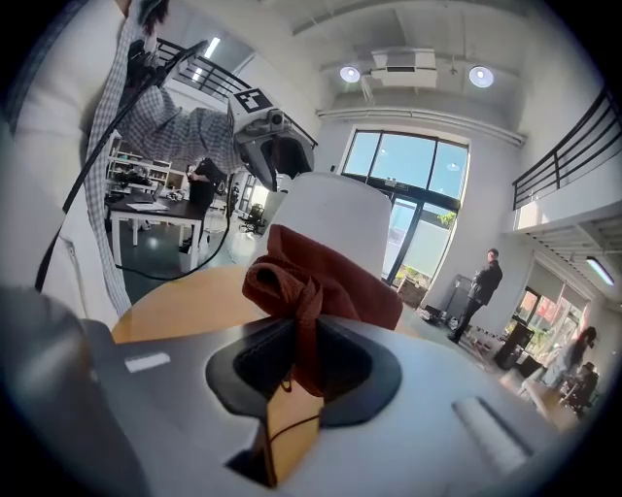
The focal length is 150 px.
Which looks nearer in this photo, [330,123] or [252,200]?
[330,123]

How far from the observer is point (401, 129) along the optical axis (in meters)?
2.991

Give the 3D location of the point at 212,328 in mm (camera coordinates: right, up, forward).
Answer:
(-225, -196, 279)

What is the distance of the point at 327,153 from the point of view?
4166 mm

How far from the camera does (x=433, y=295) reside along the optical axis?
2466 millimetres

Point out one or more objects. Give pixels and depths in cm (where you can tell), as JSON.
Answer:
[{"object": "lamp", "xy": [334, 210], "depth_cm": 13.9}, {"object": "cloth", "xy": [320, 282]}]

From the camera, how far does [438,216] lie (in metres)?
2.718

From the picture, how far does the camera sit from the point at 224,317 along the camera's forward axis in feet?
1.072

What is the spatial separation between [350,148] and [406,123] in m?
1.756

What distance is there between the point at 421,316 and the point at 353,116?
5.396 m

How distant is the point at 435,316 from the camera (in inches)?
89.45

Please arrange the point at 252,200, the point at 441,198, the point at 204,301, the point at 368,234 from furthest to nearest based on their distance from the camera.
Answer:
the point at 252,200, the point at 441,198, the point at 204,301, the point at 368,234

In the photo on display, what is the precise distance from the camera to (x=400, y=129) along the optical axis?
9.884 feet

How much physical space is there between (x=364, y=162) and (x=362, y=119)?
55.70 inches

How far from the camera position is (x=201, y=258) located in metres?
1.936

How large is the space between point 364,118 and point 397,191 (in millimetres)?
2496

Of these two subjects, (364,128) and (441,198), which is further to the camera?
(364,128)

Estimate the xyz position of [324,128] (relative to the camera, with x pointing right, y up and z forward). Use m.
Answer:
(0.531, 3.971, 4.211)
